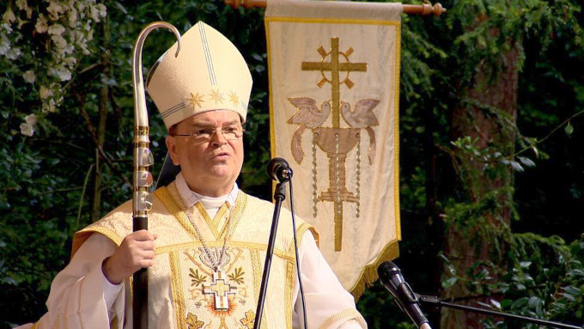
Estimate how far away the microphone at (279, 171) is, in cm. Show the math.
Edge pixels: (267, 170), (293, 171)
True span parallel to the image plane ≈ 9.1 cm
Apparent span = √((293 - 267)² + (171 - 170)²) = 26 px
Focal length ≈ 2130 px
Distance = focal length × true span / apparent span = 2130 × 9.1 / 26 = 745.5 cm
